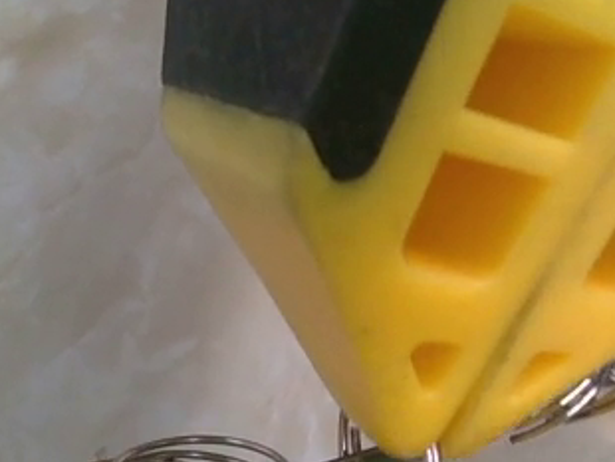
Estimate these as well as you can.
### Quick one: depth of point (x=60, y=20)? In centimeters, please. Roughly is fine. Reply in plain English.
The camera sees point (x=60, y=20) at a depth of 37 cm.

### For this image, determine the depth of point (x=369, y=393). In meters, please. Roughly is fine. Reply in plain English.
Point (x=369, y=393) lies at roughly 0.07 m from the camera.

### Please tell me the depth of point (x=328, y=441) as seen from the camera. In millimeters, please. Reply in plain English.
From where the picture was taken, point (x=328, y=441) is about 238 mm away.

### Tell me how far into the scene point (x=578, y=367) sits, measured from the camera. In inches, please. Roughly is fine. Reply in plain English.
Point (x=578, y=367) has a depth from the camera of 3 in.

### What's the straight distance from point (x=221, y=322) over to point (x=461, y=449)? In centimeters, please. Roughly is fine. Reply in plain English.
Measured point to point, point (x=221, y=322) and point (x=461, y=449) are 20 cm apart.

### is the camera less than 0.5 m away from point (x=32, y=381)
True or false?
true

